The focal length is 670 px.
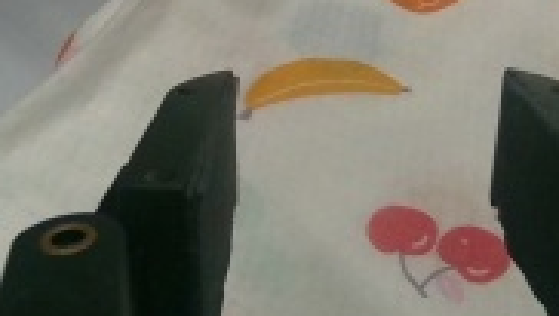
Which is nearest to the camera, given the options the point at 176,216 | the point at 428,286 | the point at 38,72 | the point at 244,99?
the point at 176,216

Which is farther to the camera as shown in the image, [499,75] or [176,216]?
[499,75]

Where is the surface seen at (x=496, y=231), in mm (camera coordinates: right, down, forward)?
(53, 18, 165)

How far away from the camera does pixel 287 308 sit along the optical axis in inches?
6.42

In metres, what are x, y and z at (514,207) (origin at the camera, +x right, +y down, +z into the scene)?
(0.033, 0.007, 0.094)

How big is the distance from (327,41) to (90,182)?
0.08m

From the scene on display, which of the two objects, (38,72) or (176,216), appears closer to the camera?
(176,216)

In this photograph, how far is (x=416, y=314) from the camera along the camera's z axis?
0.16 meters

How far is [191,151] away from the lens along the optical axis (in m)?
0.08

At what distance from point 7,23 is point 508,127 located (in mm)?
182

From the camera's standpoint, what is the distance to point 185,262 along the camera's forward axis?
75 mm

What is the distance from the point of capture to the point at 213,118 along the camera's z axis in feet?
0.29

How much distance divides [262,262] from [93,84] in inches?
2.55

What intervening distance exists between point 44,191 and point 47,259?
4.15 inches

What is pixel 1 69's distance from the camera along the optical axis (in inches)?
8.34

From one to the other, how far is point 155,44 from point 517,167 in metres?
0.12

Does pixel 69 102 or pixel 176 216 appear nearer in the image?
pixel 176 216

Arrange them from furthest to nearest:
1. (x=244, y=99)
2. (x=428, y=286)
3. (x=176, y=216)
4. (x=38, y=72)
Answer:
(x=38, y=72), (x=244, y=99), (x=428, y=286), (x=176, y=216)

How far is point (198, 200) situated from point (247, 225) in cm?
10.2

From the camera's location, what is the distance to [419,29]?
0.651 feet

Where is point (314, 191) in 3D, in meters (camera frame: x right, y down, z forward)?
(0.010, 0.009, 0.178)

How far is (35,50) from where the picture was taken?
0.21 m

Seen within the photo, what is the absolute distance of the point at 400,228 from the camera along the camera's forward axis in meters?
0.17
